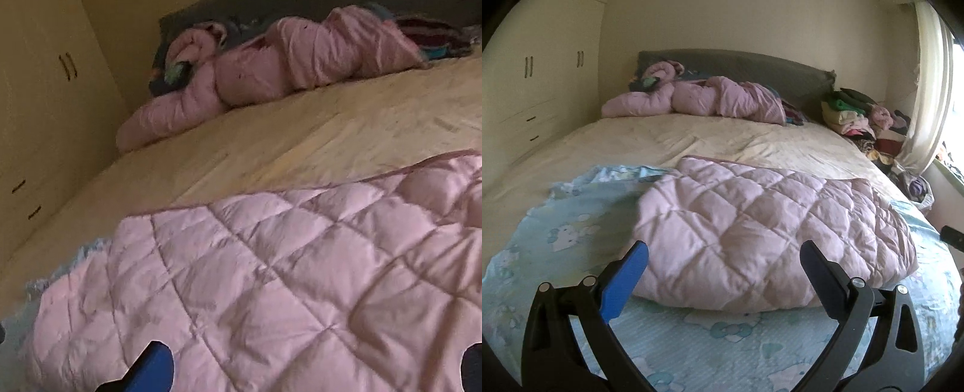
Subtracting the depth of the point at (158, 293) from that of the point at (239, 197) gives 3.9 in.
The actual distance between the point at (259, 160) and the point at (57, 198) is close to 76.3 in.
The real-world distance between the point at (158, 293) and the point at (239, 197) is approximately 5.9 in.
The distance separating the point at (445, 146) and the point at (104, 9) is roughly 108.7 in.
